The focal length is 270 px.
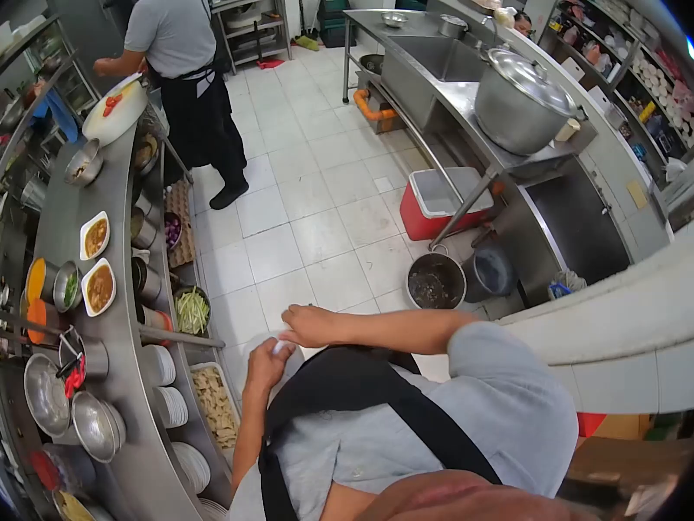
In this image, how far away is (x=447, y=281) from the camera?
4.738 feet

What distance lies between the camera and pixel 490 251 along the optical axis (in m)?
1.35

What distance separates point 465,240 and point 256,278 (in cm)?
126.8

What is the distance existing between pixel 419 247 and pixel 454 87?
91.3cm

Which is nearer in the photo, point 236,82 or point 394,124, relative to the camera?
point 394,124

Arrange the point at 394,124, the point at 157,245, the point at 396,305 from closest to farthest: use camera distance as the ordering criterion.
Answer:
the point at 157,245 → the point at 396,305 → the point at 394,124

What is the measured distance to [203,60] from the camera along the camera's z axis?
722mm

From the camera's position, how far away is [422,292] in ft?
4.79

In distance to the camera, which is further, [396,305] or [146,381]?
[396,305]

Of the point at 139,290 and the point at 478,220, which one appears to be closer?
the point at 139,290

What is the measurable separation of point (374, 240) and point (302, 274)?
452mm

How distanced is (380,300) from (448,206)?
71.5 centimetres

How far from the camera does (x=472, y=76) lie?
1047 millimetres

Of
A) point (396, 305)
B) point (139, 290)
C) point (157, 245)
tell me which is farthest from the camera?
point (396, 305)

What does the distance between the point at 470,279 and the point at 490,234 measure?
0.916 feet

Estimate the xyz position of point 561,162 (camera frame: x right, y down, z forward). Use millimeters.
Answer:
(1098, -483, 966)

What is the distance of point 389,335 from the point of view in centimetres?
42.5

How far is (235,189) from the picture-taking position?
1.54 m

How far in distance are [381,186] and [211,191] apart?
1141 mm

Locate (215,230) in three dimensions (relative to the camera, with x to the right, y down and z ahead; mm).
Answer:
(-825, -186, 1539)

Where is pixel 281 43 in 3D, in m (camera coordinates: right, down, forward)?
(-0.618, -2.144, 1.960)

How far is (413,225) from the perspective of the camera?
139.8cm

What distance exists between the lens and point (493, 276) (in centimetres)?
138.2
